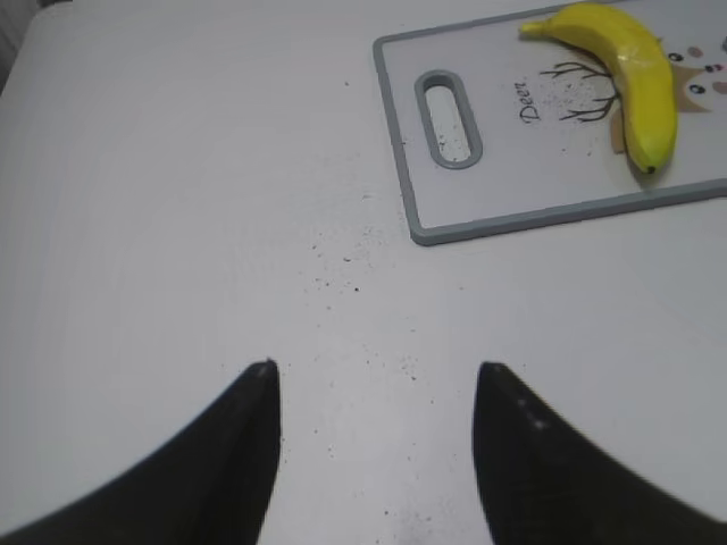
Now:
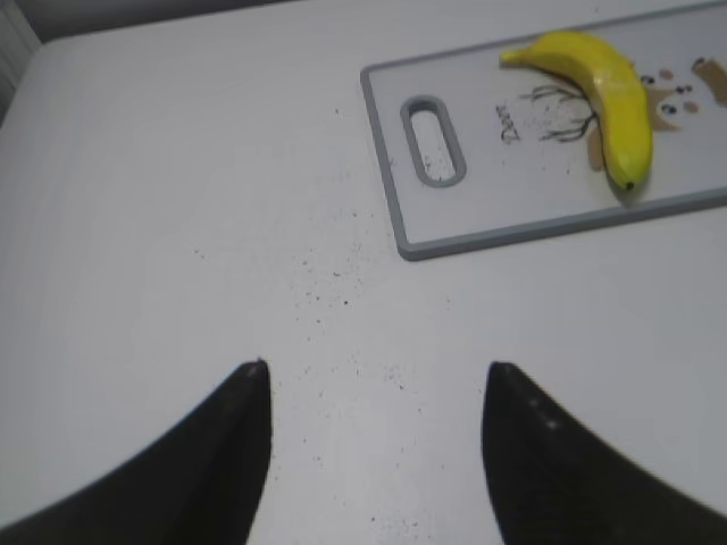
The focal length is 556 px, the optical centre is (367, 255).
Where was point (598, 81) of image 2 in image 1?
[622, 57]
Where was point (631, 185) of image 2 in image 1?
[652, 169]
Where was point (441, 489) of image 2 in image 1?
[452, 483]
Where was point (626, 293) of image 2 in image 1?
[645, 284]
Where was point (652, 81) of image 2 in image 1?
[680, 58]
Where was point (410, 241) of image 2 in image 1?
[423, 226]
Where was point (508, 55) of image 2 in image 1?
[528, 26]
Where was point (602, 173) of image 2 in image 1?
[623, 156]
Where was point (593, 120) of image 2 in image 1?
[616, 100]
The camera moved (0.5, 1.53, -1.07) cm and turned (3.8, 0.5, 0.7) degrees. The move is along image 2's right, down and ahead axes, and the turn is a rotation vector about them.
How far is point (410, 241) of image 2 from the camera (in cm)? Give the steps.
In image 1: (423, 226)
Lens distortion: small
With the camera's turn undone = (423, 226) rotated by (-3.8, -0.5, -0.7) degrees = (418, 262)
Parallax in y = 262 - 241 = 21 px
Pixels from centre = 262 - 255 = 7 px
Depth = (focal length * move down - pixels from centre * move ahead) / parallax = (556 * 1.53 - 7 * (-1.07)) / 21 = (850.68 - (-7.49)) / 21 = 858.17 / 21 = 40.9 cm
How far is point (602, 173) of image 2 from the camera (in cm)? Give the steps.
In image 1: (623, 156)
Lens distortion: small
With the camera's turn undone = (623, 156) rotated by (-3.8, -0.5, -0.7) degrees = (614, 191)
Parallax in y = 191 - 173 = 18 px
Pixels from centre = 191 - 255 = -64 px
Depth = (focal length * move down - pixels from centre * move ahead) / parallax = (556 * 1.53 - (-64) * (-1.07)) / 18 = (850.68 - 68.48) / 18 = 782.2 / 18 = 43.5 cm
